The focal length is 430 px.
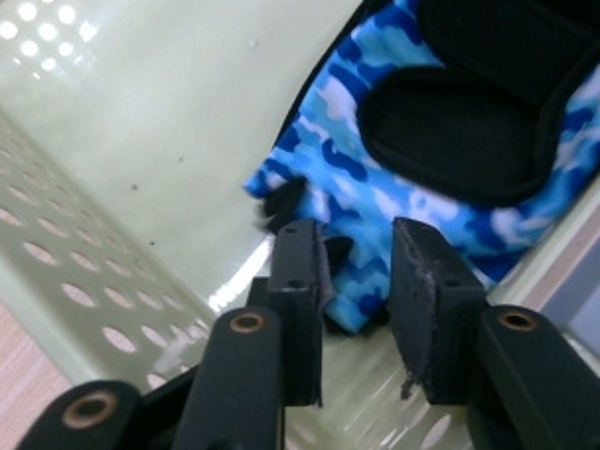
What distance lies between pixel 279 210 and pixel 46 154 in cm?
12.0

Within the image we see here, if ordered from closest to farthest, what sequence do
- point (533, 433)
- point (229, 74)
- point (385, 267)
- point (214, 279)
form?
point (533, 433) < point (385, 267) < point (214, 279) < point (229, 74)

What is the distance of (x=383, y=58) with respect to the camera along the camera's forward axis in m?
0.135

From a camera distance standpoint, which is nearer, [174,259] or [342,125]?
[342,125]

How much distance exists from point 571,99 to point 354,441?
130 mm

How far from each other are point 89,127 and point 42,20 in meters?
0.069

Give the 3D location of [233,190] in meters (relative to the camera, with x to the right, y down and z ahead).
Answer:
(-0.027, -0.014, 0.180)

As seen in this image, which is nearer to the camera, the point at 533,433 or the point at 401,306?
the point at 533,433

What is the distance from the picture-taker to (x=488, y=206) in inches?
5.07

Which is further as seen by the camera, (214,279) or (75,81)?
(75,81)

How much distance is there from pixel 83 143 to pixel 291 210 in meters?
0.110

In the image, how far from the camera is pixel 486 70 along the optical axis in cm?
12.8

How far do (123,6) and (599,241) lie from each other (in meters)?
0.225

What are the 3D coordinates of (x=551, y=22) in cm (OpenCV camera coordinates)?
(7.1, -5.7, 11.6)

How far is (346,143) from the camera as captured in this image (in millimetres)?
143

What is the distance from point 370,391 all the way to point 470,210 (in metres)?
0.073

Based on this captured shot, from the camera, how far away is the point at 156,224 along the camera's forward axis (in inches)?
7.12

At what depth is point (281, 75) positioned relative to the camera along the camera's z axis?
0.626 ft

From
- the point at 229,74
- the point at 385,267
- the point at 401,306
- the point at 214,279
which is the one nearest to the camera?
the point at 401,306

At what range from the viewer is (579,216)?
0.362 ft

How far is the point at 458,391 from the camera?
7.0cm

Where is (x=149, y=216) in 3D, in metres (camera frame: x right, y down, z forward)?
(-0.063, -0.004, 0.182)

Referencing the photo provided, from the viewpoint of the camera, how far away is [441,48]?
131mm
